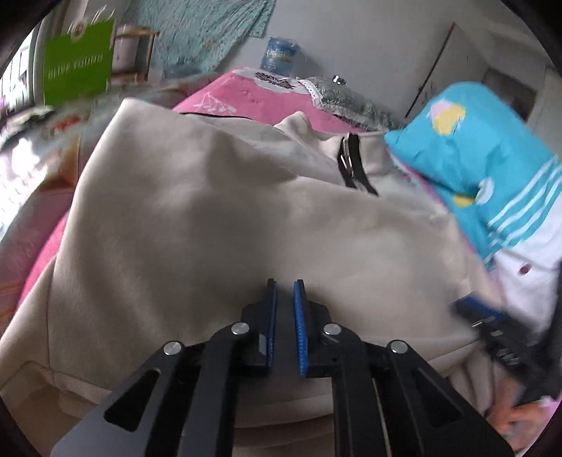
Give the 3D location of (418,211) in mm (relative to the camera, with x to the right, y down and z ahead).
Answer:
(176, -31, 232)

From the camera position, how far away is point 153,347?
7.3cm

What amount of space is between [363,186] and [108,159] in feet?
0.776

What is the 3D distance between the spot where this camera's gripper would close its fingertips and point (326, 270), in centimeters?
3.3

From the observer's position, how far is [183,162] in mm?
124

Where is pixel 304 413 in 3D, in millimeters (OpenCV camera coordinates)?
(12, 85, 76)

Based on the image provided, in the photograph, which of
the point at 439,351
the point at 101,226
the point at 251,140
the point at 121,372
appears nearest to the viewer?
the point at 121,372

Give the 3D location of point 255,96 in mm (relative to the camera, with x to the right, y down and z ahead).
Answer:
(-49, -278, 358)

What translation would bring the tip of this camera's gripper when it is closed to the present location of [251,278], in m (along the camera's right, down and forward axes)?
(-0.015, -0.012, -0.017)

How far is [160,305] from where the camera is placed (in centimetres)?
8.3

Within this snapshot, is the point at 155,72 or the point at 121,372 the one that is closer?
the point at 121,372

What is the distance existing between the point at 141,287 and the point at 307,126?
0.878 ft

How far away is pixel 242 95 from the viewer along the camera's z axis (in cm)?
33.8

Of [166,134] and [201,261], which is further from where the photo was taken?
[166,134]

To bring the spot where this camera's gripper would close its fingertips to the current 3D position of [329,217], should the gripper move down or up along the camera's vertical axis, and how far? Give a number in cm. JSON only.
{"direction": "up", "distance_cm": 4.9}

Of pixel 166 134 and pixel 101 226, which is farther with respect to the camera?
pixel 166 134

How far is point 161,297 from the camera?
0.085 metres

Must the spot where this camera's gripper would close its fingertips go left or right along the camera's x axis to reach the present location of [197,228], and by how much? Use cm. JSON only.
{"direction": "left", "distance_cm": 4.5}

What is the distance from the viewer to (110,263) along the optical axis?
0.078 metres

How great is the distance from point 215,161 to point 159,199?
50 millimetres

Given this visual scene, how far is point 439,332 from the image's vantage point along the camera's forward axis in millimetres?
130

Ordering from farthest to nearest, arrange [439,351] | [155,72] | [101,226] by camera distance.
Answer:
[155,72] → [439,351] → [101,226]

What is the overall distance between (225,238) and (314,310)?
0.062 meters

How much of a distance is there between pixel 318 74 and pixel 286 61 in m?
0.323

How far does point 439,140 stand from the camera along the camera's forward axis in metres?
0.337

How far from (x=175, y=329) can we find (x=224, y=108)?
308mm

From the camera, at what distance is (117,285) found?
0.251ft
